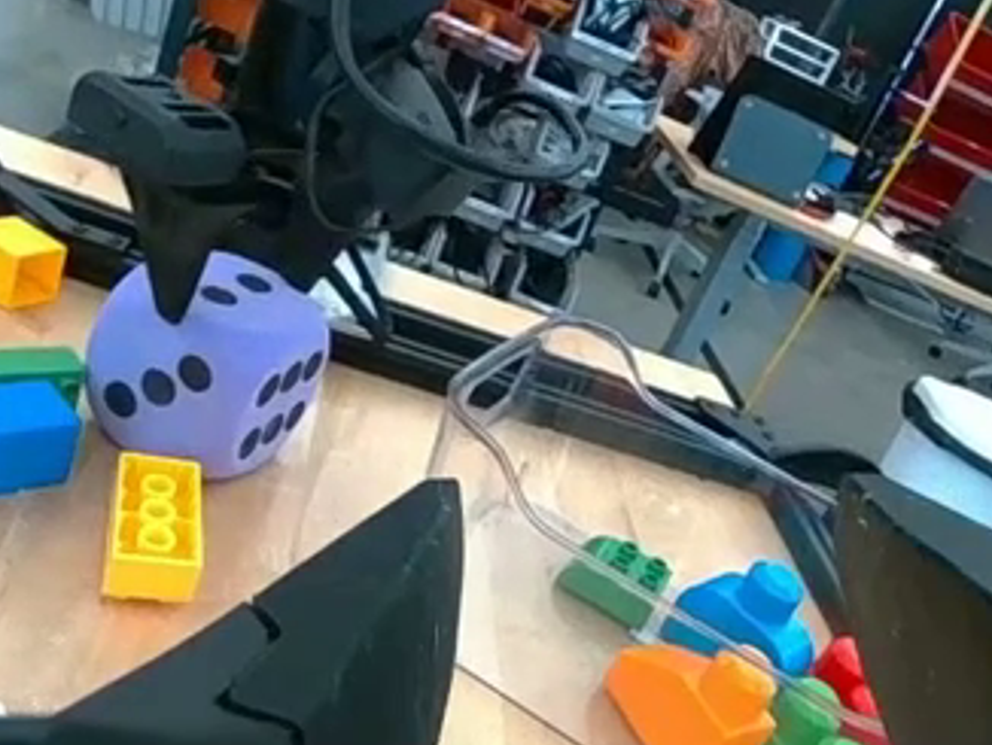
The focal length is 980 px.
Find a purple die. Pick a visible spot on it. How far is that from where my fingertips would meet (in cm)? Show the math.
Where the fingertips would meet: pixel (648, 512), depth ≈ 10.9 cm
Purple die: pixel (205, 381), depth ≈ 41.4 cm
Forward = object depth - fingertip depth = 41.4 - 10.9 = 30.5 cm
Right of the fingertips ≈ -15.8 cm
Down from the fingertips ≈ -0.3 cm
Distance = sqrt(forward^2 + right^2 + down^2) = sqrt(30.5^2 + (-15.8)^2 + (-0.3)^2) = 34.4 cm
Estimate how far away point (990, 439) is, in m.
1.94
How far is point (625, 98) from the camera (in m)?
2.16
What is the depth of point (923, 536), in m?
0.09
